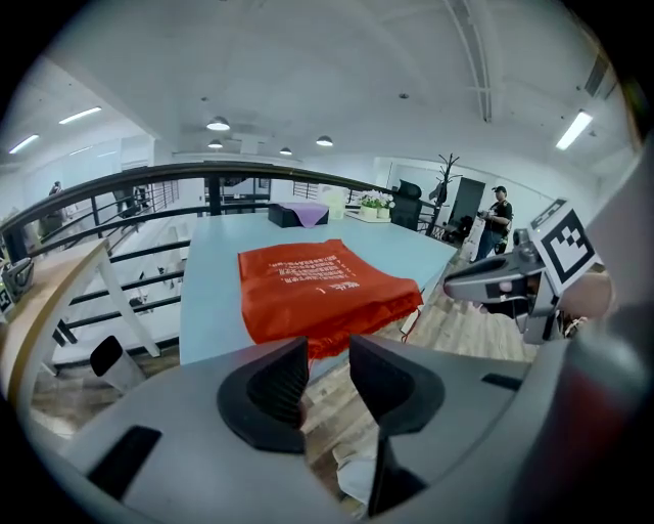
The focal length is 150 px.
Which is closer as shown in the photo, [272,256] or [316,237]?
[272,256]

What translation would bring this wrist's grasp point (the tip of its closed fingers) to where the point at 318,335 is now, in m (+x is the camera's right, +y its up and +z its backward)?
(-0.019, -0.030, -0.050)

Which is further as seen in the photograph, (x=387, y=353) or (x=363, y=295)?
(x=363, y=295)

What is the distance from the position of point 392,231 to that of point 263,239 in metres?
0.68

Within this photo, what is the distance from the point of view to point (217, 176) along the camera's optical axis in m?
0.61

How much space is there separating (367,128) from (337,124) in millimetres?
1038

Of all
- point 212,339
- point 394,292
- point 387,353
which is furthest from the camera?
point 394,292

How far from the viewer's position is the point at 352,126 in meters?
3.70

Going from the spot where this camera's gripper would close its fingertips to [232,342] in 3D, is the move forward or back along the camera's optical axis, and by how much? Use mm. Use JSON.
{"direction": "forward", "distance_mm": 44}

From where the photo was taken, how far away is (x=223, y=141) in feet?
13.12

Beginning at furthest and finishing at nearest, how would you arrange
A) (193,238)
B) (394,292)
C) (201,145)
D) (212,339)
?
(201,145) → (193,238) → (394,292) → (212,339)

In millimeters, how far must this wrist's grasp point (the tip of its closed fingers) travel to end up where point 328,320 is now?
63

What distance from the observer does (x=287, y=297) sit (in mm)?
194

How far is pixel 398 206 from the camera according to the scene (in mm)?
1540

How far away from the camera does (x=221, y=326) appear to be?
168 mm

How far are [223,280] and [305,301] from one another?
0.17 meters

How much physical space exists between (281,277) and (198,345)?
153mm

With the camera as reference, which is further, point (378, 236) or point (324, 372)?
point (378, 236)

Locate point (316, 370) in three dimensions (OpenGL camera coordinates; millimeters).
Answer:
(-14, -123, -150)

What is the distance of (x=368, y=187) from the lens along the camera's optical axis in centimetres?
130.8

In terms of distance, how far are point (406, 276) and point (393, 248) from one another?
0.21m

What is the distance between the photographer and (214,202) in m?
0.66

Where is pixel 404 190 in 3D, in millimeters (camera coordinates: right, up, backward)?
(816, 748, -1493)

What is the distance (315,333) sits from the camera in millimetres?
160

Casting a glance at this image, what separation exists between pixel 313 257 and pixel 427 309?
1.57 metres

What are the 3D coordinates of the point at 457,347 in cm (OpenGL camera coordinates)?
(109.1, -74.4, -97.9)

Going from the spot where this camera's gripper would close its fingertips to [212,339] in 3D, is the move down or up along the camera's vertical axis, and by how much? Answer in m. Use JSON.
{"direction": "down", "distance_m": 0.043}
